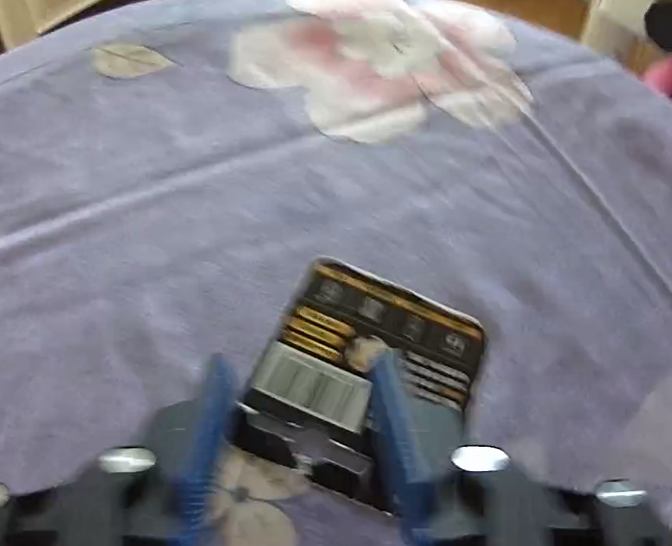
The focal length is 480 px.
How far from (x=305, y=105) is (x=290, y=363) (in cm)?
12.6

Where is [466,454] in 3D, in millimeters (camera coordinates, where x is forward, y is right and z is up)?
(81, 24, -33)

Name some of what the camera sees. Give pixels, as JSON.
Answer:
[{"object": "battery blister card", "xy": [373, 350]}]

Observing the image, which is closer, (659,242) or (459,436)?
(459,436)

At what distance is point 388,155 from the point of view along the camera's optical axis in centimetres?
18.8

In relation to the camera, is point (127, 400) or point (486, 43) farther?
point (486, 43)

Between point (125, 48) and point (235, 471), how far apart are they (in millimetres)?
223

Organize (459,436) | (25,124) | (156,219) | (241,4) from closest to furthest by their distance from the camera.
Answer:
1. (459,436)
2. (156,219)
3. (25,124)
4. (241,4)

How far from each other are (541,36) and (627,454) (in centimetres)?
25.5

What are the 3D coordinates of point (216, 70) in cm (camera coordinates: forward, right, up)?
(21.8, -5.8, 10.0)

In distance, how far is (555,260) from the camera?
0.164 meters

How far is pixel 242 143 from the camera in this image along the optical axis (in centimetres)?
18.6

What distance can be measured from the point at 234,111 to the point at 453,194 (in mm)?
100

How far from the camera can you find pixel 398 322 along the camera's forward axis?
0.444ft

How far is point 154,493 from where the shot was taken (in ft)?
0.233

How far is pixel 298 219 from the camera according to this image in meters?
0.165

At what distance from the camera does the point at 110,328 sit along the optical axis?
0.136 meters

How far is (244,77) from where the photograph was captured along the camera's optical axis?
0.704 ft
